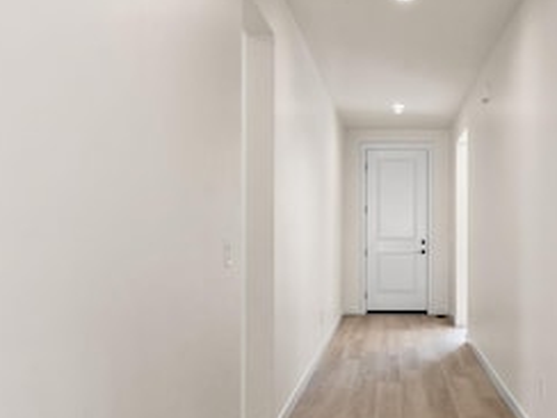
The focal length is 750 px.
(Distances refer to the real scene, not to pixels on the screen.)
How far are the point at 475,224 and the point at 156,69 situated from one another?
4.92m

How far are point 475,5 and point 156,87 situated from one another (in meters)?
2.99

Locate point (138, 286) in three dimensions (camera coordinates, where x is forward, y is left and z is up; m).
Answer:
(1.97, 0.34, -0.19)

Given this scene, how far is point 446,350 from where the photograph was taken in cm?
702

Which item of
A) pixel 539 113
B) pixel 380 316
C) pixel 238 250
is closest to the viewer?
pixel 238 250

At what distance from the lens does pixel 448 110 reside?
27.0ft

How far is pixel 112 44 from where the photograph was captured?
180 cm

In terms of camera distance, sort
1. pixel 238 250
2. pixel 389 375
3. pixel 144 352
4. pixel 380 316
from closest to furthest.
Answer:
pixel 144 352, pixel 238 250, pixel 389 375, pixel 380 316

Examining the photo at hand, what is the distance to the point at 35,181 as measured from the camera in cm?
143

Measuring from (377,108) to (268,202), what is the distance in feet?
14.5

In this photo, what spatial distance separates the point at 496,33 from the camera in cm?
509

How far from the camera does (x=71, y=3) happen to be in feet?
5.16

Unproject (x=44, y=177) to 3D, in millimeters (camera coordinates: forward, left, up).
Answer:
(1463, 423, 61)

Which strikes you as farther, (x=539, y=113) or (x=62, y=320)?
(x=539, y=113)

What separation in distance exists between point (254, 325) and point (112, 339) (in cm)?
237

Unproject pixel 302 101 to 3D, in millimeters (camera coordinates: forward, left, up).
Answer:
(5372, -186, 769)

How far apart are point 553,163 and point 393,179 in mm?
6355

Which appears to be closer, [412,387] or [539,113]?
[539,113]

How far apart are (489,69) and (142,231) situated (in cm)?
435

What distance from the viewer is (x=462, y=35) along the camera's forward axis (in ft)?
16.9

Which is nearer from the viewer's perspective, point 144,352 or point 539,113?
point 144,352

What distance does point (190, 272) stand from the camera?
7.99ft

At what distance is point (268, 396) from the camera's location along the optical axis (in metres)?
4.15
